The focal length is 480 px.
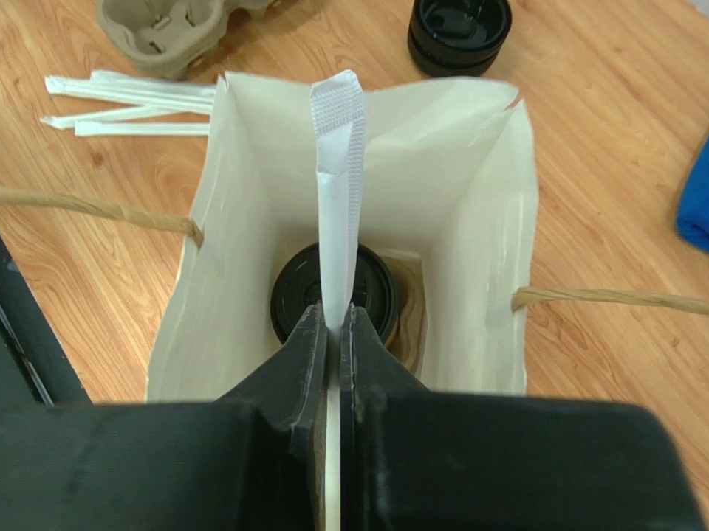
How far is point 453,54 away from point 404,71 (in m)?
0.067

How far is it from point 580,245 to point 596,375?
115 millimetres

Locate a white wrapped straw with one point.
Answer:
[340,189]

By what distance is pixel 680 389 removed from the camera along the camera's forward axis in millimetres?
413

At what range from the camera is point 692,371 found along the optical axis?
1.367 ft

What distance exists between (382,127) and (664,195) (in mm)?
378

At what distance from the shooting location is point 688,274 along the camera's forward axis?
436 millimetres

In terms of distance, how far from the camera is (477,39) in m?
0.446

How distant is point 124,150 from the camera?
1.502 feet

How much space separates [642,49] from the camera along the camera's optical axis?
0.491m

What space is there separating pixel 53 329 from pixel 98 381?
6.6 cm

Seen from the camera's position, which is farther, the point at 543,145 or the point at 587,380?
the point at 543,145

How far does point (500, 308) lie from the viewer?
0.591ft

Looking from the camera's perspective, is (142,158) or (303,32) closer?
(142,158)

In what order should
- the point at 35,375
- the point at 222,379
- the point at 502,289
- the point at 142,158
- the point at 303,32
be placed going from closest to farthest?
the point at 502,289, the point at 222,379, the point at 35,375, the point at 142,158, the point at 303,32

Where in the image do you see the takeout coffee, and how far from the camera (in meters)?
(295,293), 0.322 meters

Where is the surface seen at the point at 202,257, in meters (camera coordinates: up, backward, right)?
(0.003, -0.177, -0.057)

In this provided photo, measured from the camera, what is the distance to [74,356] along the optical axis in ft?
1.349

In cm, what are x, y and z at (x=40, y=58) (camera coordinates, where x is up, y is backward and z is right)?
(21.9, -48.1, -33.1)
